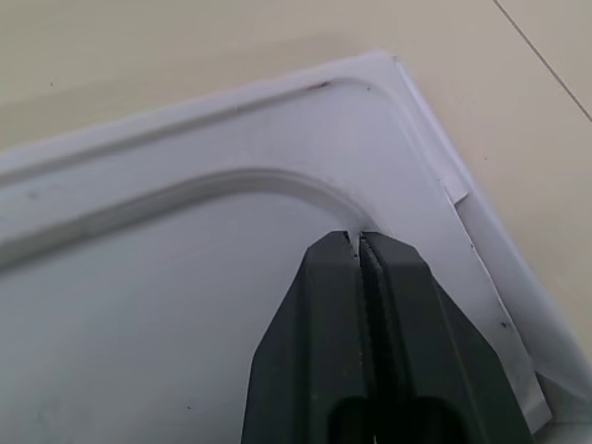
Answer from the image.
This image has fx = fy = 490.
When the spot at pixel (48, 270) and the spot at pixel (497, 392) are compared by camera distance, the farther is the spot at pixel (48, 270).
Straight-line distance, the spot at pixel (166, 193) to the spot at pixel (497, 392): 7 cm.
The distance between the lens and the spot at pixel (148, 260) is 9 cm.
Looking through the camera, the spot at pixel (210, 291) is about 9 cm away.
